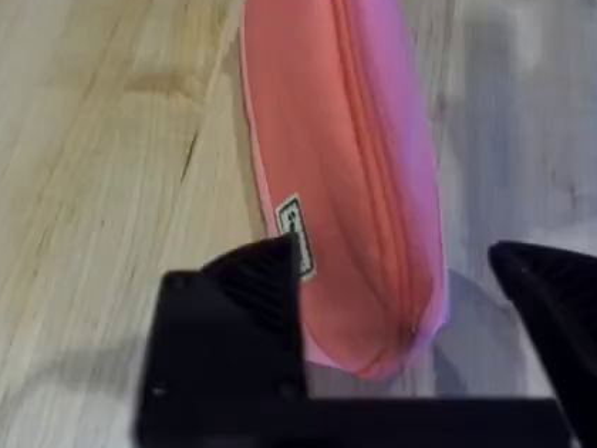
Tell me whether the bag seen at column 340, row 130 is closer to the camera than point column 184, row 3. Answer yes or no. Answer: yes
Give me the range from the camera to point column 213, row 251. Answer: approximately 10.3 inches
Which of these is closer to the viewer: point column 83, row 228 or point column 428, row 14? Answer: point column 83, row 228
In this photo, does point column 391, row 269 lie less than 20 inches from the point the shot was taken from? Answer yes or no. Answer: yes
